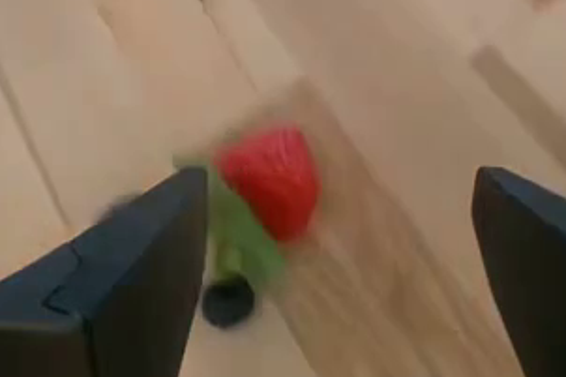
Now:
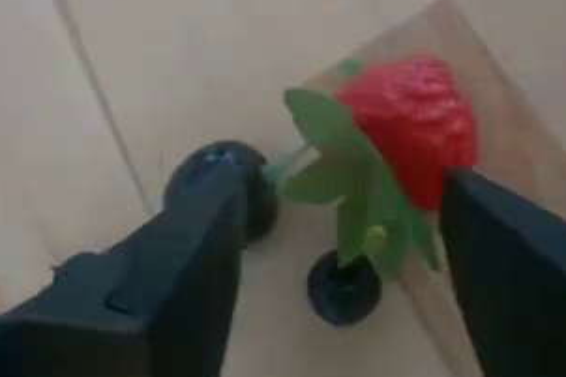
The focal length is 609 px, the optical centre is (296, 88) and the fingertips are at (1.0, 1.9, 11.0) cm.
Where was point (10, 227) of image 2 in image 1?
out of view
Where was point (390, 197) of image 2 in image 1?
[255, 230]
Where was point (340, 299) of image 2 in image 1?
[222, 308]
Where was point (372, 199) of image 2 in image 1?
[240, 232]
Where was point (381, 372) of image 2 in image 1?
[258, 363]
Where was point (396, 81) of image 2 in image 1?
[257, 146]
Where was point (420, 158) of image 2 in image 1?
[275, 201]
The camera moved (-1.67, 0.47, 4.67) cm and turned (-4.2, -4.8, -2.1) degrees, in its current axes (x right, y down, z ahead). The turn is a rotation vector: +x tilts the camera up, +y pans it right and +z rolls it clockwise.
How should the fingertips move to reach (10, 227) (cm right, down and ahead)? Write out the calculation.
Same point in image 1: out of view, so can't triangulate
Depth by eye ≈ 15.5 cm
Right of the camera = (x - centre x) * depth / focal length = (10 - 296) * 15.5 / 609 = -7.3 cm
Down from the camera = (y - centre y) * depth / focal length = (227 - 88) * 15.5 / 609 = 3.5 cm
From the fingertips = (right, down, depth) - fingertips = (-7.3, 3.5, 15.5) - (1.0, 1.9, 11.0) = (-8.3, 1.6, 4.5) cm
Would closing now pinch that exact spot? no
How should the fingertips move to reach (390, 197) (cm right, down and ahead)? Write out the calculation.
Same point in image 1: (255, 230)
Lens distortion: small
With the camera's turn undone = (255, 230) rotated by (4.2, 4.8, 2.1) degrees = (302, 183)
Shift in x = 302 - 390 = -88 px
Pixels from centre = 302 - 296 = 6 px
Depth = (focal length * move right - pixels from centre * move ahead) / shift = (609 * (-1.67) - 6 * 4.67) / (-88) = (-1017.03 - 28.02) / (-88) = -1045.05 / (-88) = 11.9 cm
Right of the camera = (x - centre x) * depth / focal length = (390 - 296) * 11.9 / 609 = 1.8 cm
Down from the camera = (y - centre y) * depth / focal length = (197 - 88) * 11.9 / 609 = 2.1 cm
From the fingertips = (right, down, depth) - fingertips = (1.8, 2.1, 11.9) - (1.0, 1.9, 11.0) = (0.8, 0.2, 0.9) cm
Would closing now pinch that exact spot? maybe
